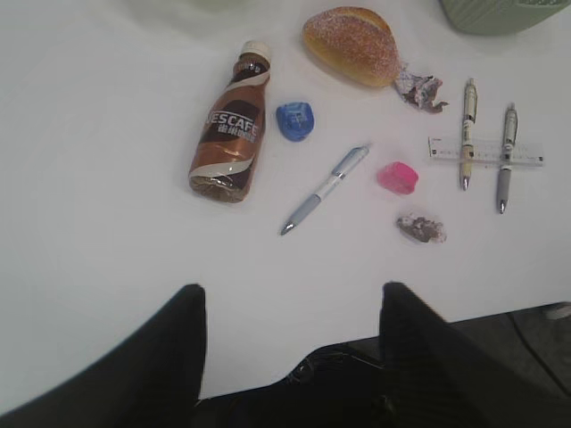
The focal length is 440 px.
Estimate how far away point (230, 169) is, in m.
0.385
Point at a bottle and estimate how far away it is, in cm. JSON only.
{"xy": [229, 135], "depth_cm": 39.4}
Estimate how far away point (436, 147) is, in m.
0.508
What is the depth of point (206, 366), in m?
0.396
